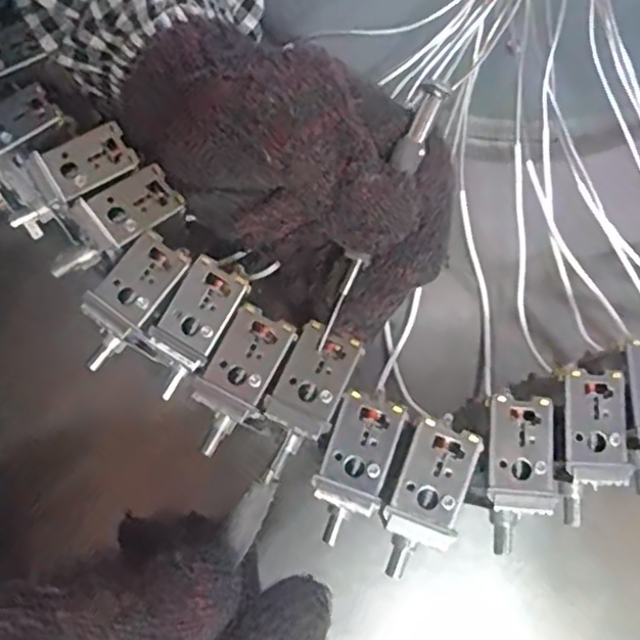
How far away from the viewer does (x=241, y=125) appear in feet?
0.730

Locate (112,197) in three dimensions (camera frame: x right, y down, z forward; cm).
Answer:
(-7.7, -4.6, 25.1)

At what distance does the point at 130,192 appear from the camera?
9.98 inches

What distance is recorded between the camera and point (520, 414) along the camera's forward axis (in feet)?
0.754

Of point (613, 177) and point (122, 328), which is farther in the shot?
point (613, 177)

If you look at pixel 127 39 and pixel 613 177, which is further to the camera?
pixel 613 177

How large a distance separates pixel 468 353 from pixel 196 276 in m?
0.131

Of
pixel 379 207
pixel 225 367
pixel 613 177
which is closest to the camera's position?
pixel 379 207

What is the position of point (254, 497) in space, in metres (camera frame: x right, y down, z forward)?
(-0.021, 0.058, 0.219)

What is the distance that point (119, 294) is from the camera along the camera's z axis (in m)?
0.242

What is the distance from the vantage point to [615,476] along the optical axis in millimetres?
226

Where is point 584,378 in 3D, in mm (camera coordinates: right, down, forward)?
(91, 20, 231)

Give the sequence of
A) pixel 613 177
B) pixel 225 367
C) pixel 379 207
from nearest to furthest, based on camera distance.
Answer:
pixel 379 207 < pixel 225 367 < pixel 613 177

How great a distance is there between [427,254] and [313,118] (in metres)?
0.058

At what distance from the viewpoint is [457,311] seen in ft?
1.007

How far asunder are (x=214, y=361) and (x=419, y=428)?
0.074 meters

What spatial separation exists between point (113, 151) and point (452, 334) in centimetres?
16.4

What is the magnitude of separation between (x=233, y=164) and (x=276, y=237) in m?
0.044

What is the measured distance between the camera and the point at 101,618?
185mm

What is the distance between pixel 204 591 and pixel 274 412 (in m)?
0.060

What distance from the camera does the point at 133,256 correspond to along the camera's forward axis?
0.804 ft

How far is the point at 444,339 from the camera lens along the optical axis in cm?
30.7
